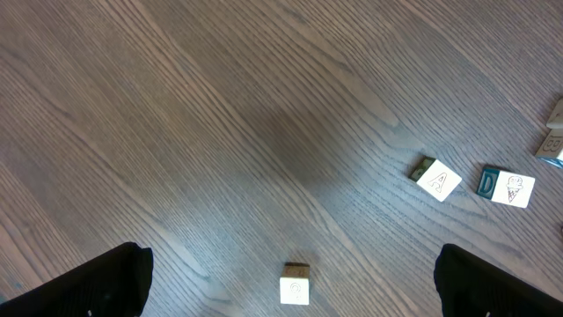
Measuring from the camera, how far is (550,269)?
0.292m

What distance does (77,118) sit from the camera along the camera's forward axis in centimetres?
35.9

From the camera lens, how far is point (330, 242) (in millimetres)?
324

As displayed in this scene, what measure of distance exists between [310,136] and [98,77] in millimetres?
272

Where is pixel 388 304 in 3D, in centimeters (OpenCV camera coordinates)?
(12.0, 16.3, 32.0)

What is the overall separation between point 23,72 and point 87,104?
100 mm

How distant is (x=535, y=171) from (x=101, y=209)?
49.8 centimetres

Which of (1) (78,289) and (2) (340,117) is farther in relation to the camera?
(2) (340,117)

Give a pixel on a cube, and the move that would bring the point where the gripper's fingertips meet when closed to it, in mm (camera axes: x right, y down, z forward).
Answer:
(439,180), offset (152, -14, 178)

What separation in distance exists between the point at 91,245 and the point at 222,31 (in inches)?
12.58

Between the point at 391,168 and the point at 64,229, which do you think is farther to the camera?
the point at 64,229

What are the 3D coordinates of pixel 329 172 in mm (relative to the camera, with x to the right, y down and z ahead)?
(52, 14, 318)

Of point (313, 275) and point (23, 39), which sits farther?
point (23, 39)

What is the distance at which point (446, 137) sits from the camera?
0.975 ft

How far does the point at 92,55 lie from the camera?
1.143ft

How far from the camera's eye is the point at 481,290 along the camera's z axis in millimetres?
71

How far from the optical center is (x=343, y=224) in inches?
12.62

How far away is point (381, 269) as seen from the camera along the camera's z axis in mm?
318
